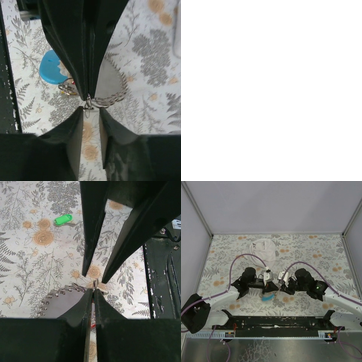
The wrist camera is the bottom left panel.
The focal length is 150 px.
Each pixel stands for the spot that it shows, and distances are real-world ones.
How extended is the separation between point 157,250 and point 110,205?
0.18 m

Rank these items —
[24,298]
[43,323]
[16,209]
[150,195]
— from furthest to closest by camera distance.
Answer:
[16,209] → [24,298] → [150,195] → [43,323]

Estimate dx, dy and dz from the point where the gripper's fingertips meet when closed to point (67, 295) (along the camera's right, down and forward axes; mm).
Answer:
(-27, 5, 11)

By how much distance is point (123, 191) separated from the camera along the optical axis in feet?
0.38

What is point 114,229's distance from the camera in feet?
1.20

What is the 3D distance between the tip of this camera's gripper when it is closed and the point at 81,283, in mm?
147

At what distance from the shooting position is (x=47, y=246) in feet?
1.07

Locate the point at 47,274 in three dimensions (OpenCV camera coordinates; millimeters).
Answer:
(-86, 7, 298)

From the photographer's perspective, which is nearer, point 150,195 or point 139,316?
point 150,195

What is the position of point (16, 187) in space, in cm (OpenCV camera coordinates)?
(-19.9, -22.7, 40.4)

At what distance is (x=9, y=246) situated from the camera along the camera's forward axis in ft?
1.05

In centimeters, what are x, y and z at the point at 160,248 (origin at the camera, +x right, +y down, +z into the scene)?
(16.9, -5.6, 34.8)

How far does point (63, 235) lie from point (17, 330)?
1.079 feet

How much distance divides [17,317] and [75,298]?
160 mm

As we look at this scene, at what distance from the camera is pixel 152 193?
0.08 m

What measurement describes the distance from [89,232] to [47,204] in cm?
33.3

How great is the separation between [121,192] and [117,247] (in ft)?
0.15

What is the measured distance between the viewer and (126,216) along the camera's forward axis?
0.39 meters

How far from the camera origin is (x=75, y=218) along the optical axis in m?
0.37

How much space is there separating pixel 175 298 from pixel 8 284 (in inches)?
13.06

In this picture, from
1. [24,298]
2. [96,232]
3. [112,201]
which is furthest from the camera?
[112,201]

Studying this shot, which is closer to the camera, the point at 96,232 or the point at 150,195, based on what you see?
the point at 150,195

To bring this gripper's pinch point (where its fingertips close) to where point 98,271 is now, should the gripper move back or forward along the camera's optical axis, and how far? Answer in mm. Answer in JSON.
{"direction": "forward", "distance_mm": 161}

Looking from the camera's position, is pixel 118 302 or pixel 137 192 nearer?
pixel 137 192

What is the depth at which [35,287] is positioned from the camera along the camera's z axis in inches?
11.19

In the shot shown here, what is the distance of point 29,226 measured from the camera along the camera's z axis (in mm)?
349

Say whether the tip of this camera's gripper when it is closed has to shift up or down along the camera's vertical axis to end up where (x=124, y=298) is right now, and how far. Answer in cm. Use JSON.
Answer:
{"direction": "down", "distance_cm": 3.2}
